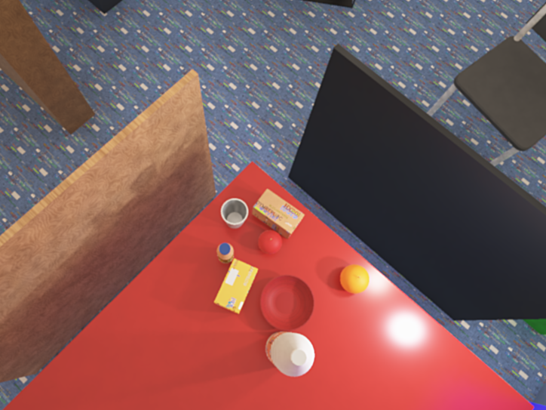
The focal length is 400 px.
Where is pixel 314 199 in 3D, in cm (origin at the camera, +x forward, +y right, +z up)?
(206.1, 21.0, 2.6)

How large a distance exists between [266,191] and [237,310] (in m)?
0.333

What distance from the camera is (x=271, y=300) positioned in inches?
43.74

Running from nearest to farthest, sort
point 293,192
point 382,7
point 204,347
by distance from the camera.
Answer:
point 204,347 → point 293,192 → point 382,7

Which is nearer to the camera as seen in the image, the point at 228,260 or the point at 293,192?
the point at 228,260

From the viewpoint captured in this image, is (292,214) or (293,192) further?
(293,192)

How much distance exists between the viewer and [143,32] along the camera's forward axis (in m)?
2.260

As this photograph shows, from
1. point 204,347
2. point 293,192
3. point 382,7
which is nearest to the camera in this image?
point 204,347

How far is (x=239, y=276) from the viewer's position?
1055 mm

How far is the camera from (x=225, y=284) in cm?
104.7

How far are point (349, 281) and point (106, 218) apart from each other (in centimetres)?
74.5

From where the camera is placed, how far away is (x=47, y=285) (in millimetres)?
1206

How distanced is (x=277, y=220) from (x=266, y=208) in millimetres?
46

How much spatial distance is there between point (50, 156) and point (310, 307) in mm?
1611

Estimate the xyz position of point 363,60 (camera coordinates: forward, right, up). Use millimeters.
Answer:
(2333, 517, 830)

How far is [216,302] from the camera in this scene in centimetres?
103.1

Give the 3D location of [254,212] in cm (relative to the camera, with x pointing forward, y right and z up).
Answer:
(115.1, -5.3, -2.2)

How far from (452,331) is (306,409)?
117.8 cm

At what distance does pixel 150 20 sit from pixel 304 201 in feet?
4.464

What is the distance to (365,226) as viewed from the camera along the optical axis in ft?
6.112

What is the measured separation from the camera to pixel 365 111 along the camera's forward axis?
1.229 m

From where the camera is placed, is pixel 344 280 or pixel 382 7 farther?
pixel 382 7

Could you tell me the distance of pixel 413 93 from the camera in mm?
2299
